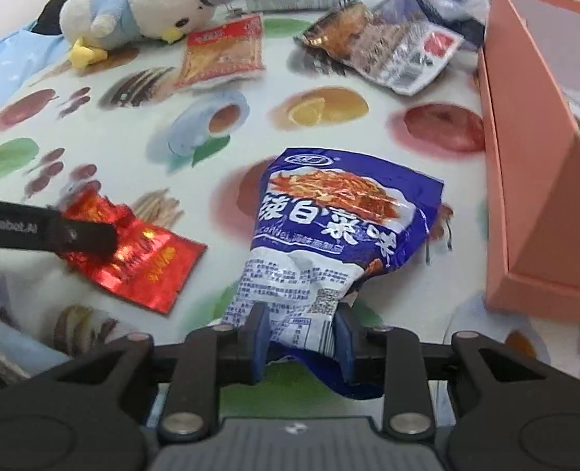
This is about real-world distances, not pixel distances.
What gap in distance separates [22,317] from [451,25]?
0.49m

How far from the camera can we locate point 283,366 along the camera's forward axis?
18.7 cm

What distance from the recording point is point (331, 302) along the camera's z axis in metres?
0.14

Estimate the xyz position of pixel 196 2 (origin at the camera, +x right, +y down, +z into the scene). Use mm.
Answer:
(-123, -300, 426)

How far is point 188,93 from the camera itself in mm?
376

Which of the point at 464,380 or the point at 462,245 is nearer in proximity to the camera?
the point at 464,380

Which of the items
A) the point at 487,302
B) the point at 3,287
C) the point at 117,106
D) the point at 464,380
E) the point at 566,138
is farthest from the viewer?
the point at 117,106

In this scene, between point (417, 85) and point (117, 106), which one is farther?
point (117, 106)

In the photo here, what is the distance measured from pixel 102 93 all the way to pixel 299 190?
343 millimetres

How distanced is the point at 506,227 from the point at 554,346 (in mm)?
76

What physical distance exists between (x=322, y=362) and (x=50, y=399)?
0.10 meters

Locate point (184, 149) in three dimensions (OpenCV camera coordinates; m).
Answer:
(-0.089, -0.072, 0.310)

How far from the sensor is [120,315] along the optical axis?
8.24 inches

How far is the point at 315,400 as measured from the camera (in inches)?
6.87

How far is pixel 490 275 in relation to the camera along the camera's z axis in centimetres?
20.4

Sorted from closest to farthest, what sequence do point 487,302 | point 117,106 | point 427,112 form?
1. point 487,302
2. point 427,112
3. point 117,106

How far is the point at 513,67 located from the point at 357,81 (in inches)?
7.15

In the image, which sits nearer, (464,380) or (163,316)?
(464,380)

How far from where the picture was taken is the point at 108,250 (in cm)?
21.6

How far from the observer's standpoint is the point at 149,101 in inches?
14.75

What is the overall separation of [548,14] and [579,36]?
46mm

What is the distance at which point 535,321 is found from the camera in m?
0.19

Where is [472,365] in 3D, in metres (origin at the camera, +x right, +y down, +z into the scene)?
(0.040, 0.029, 0.075)
